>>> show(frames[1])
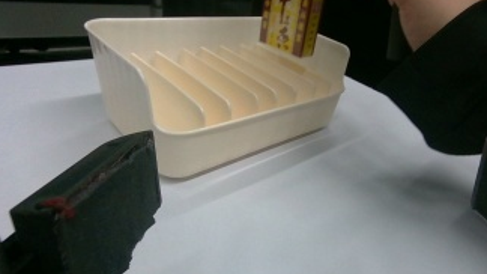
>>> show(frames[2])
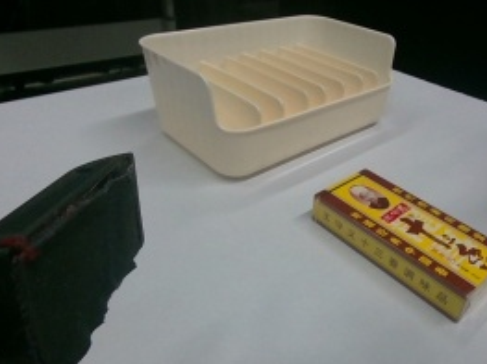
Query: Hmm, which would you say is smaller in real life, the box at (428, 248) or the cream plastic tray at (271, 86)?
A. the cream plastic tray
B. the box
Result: B
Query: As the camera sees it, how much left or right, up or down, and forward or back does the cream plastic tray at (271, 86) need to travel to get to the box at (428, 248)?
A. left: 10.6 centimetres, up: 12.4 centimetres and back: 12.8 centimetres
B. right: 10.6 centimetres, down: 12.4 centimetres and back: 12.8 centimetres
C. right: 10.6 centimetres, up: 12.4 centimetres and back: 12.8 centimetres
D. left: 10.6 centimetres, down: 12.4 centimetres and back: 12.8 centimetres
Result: B
